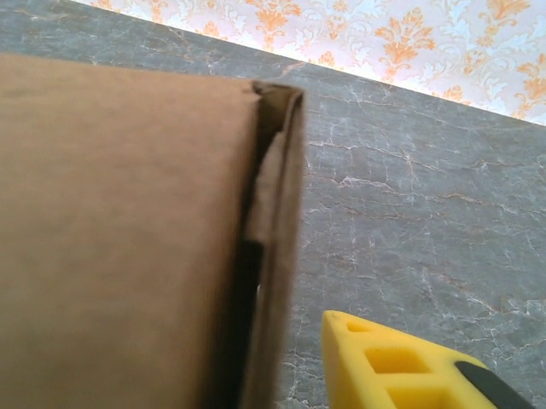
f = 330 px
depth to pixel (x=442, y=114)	322 millimeters
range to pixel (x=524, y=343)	190 millimeters
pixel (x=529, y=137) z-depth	314 millimeters
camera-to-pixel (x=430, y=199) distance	251 millimeters
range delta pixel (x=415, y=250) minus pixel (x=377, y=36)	-119 millimeters
